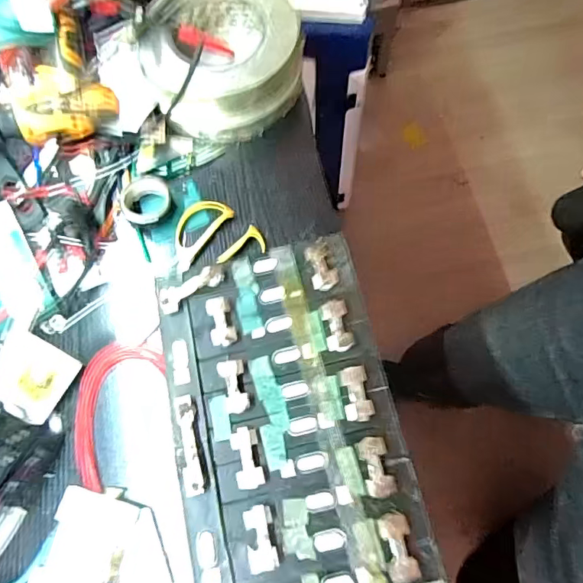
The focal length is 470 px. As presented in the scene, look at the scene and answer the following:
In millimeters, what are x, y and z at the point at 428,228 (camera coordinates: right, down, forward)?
(384, -177, 1318)

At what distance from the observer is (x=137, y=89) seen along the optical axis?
586mm

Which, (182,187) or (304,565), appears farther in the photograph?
(182,187)

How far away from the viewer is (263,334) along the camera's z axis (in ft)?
1.338

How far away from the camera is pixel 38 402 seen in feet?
1.594

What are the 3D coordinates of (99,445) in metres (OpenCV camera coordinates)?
(-0.191, 0.153, 0.478)

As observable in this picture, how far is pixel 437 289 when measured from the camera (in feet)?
4.440

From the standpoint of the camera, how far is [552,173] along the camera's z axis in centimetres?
138.0

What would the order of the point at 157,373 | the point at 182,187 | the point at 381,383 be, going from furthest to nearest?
the point at 182,187
the point at 157,373
the point at 381,383

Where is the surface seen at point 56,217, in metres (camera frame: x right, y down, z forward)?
(-0.262, -0.083, 0.525)

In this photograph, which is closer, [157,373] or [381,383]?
[381,383]

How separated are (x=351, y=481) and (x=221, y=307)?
0.174 m

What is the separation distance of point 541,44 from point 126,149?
5.152 feet

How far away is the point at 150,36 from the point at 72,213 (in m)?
0.236

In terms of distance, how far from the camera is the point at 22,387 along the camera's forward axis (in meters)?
0.487

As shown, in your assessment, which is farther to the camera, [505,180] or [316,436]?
[505,180]

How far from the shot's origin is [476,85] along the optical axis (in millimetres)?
1506

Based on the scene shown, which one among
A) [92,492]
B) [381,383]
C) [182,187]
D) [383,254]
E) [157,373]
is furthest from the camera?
[383,254]

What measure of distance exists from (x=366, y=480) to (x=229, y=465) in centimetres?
10.6

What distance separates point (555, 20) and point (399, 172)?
0.832 metres

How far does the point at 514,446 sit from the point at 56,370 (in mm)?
1032

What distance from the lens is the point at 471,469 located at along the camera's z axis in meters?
1.108

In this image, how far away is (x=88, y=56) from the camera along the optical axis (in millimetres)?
612
